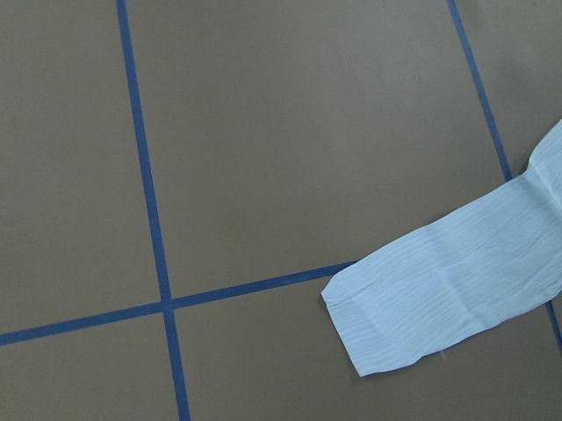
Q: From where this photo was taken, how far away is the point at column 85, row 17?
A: 446 millimeters or so.
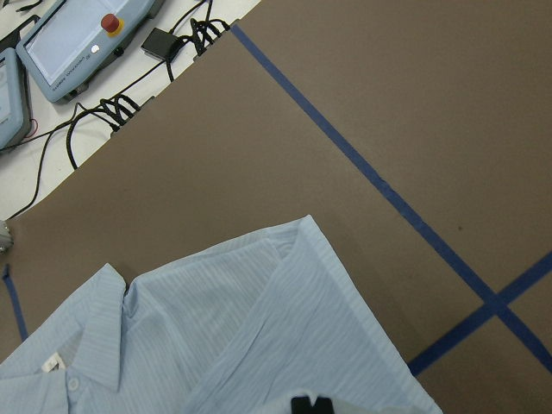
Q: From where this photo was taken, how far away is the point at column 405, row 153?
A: 351 millimeters or so.
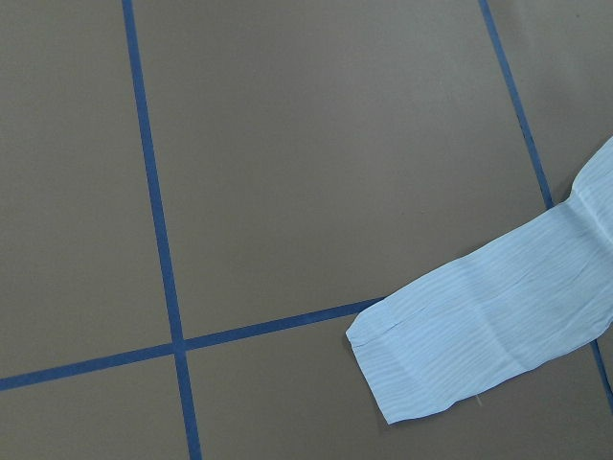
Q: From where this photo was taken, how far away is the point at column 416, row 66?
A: 492 millimeters or so.
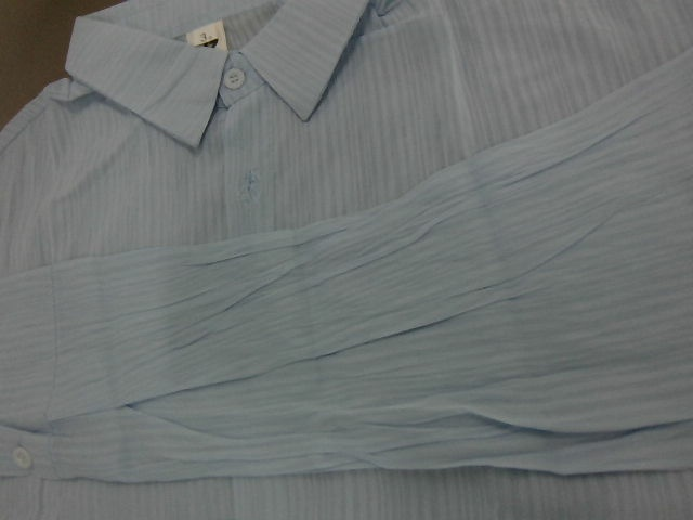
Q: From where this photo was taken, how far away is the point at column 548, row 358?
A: 212 millimeters or so.
